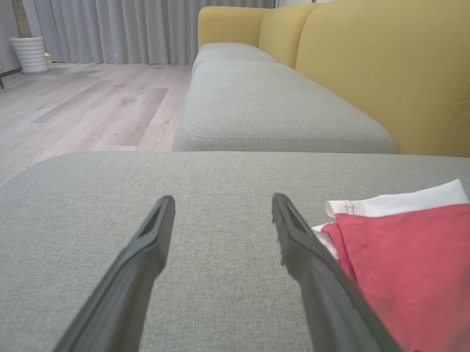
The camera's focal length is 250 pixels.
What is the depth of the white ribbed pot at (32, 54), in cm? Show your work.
Actual size ≈ 28.1 cm
Edge pixels: (17, 57), (44, 52)
Size in the image = √((44 − 17)² + (57 − 52)²) = 27 px
Depth = focal length × actual size / size in the image = 250 × 28.1 / 27 = 260.2 cm
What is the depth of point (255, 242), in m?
0.237
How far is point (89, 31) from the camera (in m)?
3.175
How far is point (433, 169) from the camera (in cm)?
37.3
